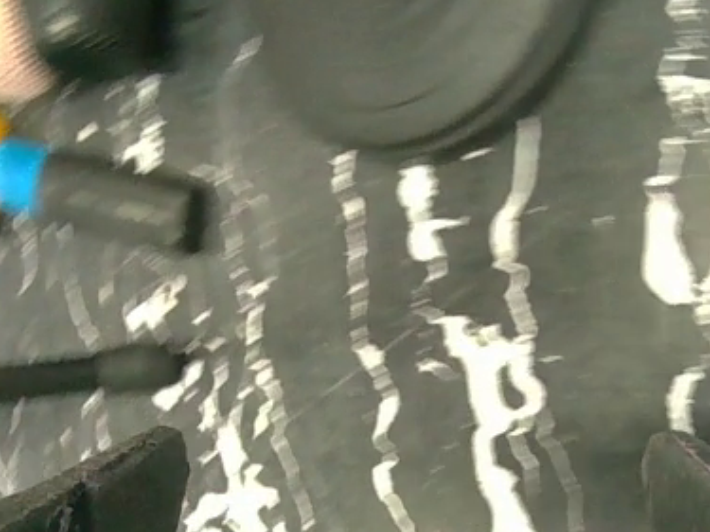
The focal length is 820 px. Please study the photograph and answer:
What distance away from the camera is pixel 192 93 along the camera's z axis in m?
0.293

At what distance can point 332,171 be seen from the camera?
0.255 m

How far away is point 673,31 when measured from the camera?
0.192 metres

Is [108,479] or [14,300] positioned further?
[14,300]

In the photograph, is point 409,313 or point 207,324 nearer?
point 409,313

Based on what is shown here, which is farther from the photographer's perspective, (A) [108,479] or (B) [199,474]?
(B) [199,474]

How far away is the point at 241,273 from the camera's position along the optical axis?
27.8 centimetres

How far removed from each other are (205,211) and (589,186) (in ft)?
0.449

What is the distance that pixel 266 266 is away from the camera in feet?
0.888

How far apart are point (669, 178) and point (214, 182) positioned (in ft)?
0.503

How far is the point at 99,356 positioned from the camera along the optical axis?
0.288 m

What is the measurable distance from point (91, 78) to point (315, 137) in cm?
9.3

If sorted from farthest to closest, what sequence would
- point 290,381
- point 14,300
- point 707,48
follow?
point 14,300 → point 290,381 → point 707,48

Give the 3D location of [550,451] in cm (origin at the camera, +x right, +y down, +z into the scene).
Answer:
(5.1, 4.9, 20.8)

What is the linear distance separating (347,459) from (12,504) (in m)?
0.149

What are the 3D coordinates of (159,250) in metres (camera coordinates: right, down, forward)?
(-0.067, -0.005, 0.296)

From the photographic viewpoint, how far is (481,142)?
0.732 feet

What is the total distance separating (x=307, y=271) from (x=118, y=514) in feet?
0.473

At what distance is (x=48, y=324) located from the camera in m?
0.342

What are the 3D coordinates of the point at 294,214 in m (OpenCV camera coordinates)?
(-0.018, -0.015, 0.264)

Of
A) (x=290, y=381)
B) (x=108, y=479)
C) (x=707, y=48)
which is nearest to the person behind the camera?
(x=108, y=479)

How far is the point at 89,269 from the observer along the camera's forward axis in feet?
1.072

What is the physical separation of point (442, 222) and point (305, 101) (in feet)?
0.170
